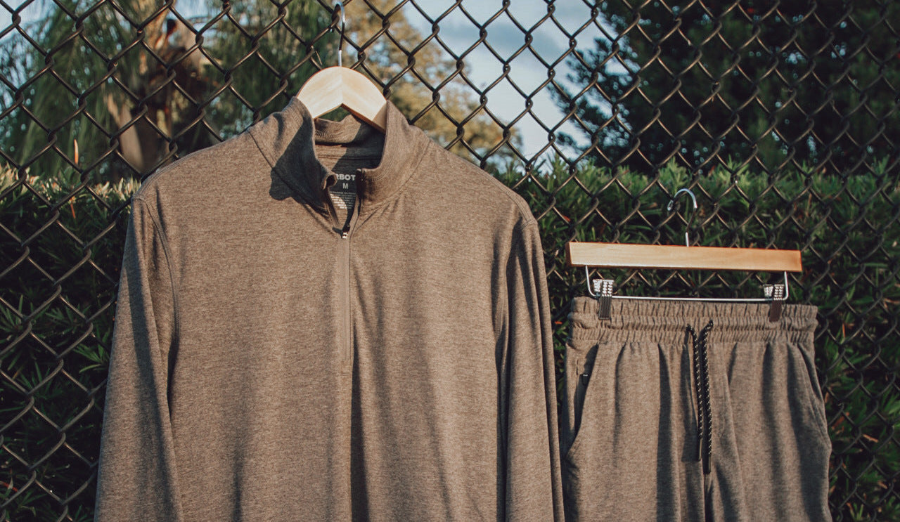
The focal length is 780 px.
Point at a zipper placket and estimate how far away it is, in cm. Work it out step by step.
Location: (346, 281)
Edges: (346, 369), (356, 194)
Size in the image = sqrt((356 - 346)^2 + (369 - 194)^2) = 175 px
True size: about 22.3 cm
Distance from the camera = focal length * true size / size in the image = 780 * 22.3 / 175 = 99.4 cm
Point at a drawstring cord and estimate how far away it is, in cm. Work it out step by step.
Location: (703, 394)
Edges: (703, 327), (706, 473)
Size in the image = sqrt((706 - 703)^2 + (473 - 327)^2) = 146 px
True size: about 21.3 cm
Distance from the camera = focal length * true size / size in the image = 780 * 21.3 / 146 = 113.8 cm
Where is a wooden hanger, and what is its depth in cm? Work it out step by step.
Location: (683, 262)
Edges: (566, 258), (802, 269)
Size in the image = sqrt((802 - 566)^2 + (269 - 258)^2) = 236 px
True size: about 35.3 cm
Distance from the camera = focal length * true size / size in the image = 780 * 35.3 / 236 = 116.7 cm
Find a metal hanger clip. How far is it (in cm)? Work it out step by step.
Location: (607, 287)
Edges: (586, 278), (789, 292)
Size in the image = sqrt((789 - 586)^2 + (292 - 278)^2) = 203 px
True size: about 29.8 cm
Distance from the camera = focal length * true size / size in the image = 780 * 29.8 / 203 = 114.5 cm
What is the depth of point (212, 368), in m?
0.95
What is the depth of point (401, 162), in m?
1.01
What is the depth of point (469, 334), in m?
1.02
